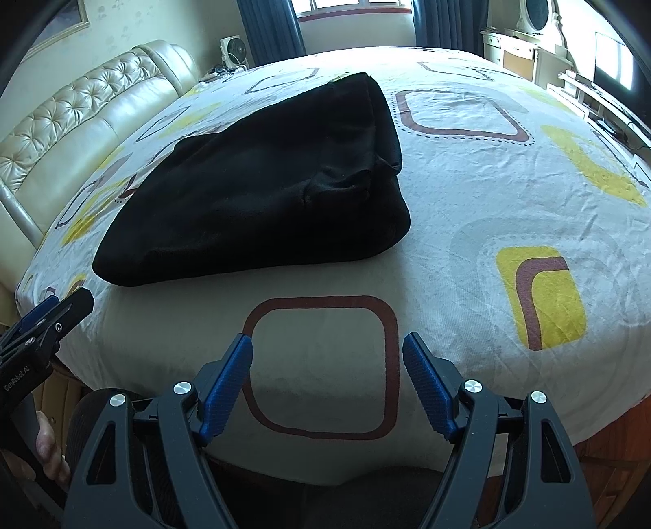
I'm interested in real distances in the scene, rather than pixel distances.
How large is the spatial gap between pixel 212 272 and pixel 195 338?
5.6cm

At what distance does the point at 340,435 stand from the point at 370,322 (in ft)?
0.233

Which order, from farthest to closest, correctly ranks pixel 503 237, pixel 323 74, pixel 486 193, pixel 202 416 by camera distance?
1. pixel 323 74
2. pixel 486 193
3. pixel 503 237
4. pixel 202 416

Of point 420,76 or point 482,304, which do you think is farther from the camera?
point 420,76

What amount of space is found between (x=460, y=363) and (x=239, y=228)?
0.566 feet

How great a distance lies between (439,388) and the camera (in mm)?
73

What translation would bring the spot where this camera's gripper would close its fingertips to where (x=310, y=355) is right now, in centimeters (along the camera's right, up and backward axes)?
(-1.2, -1.2, -1.0)

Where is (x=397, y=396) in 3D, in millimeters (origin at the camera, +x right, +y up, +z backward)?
(38, -69, -121)

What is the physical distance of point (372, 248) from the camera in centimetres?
16.4

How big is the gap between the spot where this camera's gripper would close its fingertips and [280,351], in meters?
0.035

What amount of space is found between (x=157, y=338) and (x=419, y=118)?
0.411m

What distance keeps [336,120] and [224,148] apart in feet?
0.410

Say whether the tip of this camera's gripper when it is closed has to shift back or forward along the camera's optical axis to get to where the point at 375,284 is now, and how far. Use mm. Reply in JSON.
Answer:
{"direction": "forward", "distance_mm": 27}

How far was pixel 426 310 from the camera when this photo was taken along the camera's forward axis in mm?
140

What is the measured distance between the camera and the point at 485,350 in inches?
4.63

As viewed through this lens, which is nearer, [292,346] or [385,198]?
[292,346]

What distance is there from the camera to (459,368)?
0.117 m

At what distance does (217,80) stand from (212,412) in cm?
184.9

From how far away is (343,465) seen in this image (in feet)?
0.387

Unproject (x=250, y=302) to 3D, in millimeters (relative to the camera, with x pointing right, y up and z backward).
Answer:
(-55, -21, -167)

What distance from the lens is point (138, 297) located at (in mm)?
194

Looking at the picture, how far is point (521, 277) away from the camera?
0.136 metres

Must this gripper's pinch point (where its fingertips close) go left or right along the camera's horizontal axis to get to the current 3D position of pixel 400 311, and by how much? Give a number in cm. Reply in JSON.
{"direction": "right", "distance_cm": 4.2}

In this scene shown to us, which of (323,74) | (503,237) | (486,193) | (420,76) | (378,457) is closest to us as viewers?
(378,457)

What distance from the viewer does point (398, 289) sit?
151 mm

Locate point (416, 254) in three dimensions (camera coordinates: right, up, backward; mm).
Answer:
(61, 11, -164)

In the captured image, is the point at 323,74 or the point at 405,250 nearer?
the point at 405,250
